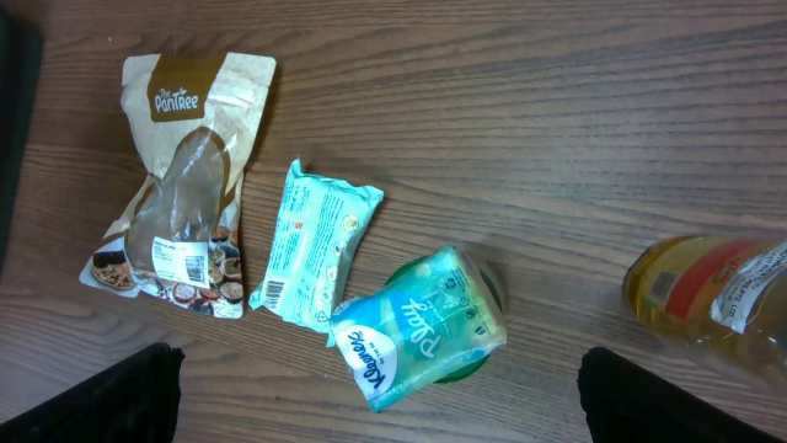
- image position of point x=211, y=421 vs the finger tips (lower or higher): lower
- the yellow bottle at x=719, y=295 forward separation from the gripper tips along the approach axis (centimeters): 5
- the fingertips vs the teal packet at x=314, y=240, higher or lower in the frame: lower
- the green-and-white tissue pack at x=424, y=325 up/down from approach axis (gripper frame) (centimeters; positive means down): +5
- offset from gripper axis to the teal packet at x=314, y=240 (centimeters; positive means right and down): [-6, +7]
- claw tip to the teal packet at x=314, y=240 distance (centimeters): 21
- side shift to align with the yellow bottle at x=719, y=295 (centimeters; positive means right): +12
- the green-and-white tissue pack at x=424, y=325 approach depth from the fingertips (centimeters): 7
